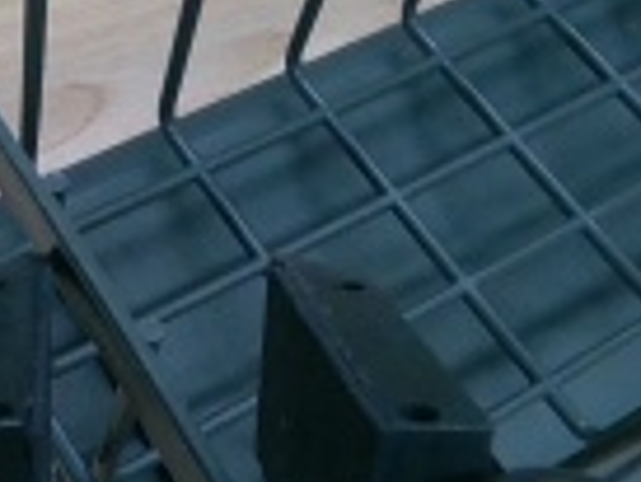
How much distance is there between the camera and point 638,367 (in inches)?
8.52

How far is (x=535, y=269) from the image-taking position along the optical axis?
22.1 cm

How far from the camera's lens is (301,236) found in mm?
209

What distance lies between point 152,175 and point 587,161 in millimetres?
95

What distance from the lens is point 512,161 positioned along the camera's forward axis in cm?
23.3

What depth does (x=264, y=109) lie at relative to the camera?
0.222 meters

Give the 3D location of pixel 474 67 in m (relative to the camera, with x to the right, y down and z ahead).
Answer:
(0.032, -0.038, 0.244)

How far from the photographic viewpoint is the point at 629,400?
21.3cm

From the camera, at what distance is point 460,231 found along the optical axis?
0.727ft

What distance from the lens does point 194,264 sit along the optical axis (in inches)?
7.77

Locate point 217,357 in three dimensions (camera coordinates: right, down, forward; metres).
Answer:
(-0.019, 0.021, 0.187)

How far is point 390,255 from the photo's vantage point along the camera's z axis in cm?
21.3

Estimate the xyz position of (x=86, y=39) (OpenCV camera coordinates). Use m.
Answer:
(-0.056, -0.049, 0.240)
